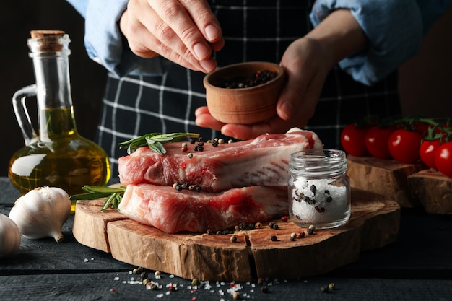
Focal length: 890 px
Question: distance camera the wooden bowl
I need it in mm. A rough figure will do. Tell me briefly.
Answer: Roughly 884 mm from the viewpoint.

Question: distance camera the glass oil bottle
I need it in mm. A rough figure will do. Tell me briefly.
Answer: Roughly 863 mm from the viewpoint.

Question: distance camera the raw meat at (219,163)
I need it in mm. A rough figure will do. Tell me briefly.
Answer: Roughly 801 mm from the viewpoint.

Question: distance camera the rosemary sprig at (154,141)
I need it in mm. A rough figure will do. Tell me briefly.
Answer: Roughly 826 mm from the viewpoint.

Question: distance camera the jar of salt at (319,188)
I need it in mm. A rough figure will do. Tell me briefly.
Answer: Roughly 762 mm from the viewpoint.

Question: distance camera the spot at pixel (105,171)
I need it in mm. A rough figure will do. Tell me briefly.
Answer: Roughly 888 mm from the viewpoint.

